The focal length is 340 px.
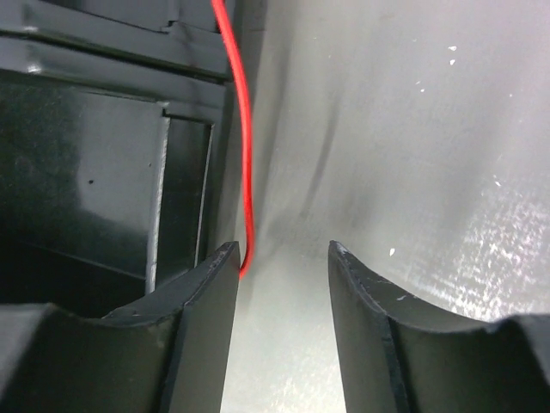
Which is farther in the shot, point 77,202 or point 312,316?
point 77,202

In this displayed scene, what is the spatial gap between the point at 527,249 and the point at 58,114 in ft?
0.79

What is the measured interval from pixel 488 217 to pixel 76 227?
0.22 m

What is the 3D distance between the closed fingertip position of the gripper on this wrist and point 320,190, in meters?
0.03

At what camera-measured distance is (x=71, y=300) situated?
16.6cm

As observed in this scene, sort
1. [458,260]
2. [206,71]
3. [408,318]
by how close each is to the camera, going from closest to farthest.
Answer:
[408,318]
[206,71]
[458,260]

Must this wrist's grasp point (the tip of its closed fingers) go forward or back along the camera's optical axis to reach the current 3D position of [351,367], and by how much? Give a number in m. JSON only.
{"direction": "back", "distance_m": 0.053}

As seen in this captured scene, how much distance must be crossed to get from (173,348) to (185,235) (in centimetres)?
7.8

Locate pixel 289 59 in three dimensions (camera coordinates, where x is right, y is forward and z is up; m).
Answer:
(0.004, 0.151, 0.066)

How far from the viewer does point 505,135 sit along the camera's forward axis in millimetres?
134

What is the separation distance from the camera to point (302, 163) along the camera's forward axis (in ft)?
0.52

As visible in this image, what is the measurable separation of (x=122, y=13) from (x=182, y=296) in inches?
3.45

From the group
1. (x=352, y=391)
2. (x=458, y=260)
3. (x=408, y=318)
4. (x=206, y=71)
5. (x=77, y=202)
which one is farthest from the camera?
(x=77, y=202)

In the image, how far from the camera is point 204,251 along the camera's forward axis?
149 mm

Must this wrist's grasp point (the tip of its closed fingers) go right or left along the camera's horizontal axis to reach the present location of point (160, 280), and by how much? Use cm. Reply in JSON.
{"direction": "left", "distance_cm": 5.0}

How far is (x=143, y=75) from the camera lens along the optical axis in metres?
0.11

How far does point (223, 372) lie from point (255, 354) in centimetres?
7.5

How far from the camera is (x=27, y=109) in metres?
0.19

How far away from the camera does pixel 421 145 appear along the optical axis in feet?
0.47

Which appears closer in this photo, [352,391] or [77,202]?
[352,391]

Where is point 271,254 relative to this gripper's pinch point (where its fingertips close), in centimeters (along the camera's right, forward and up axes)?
(-0.5, 2.2, -0.5)

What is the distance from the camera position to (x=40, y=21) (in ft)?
0.30

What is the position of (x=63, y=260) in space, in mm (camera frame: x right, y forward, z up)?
(-130, 200, -32)

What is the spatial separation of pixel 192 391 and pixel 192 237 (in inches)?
2.83

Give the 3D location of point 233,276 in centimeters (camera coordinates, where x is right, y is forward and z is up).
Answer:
(-1.8, 13.5, -2.8)

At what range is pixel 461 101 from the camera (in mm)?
136

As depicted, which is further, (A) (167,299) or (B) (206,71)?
(B) (206,71)
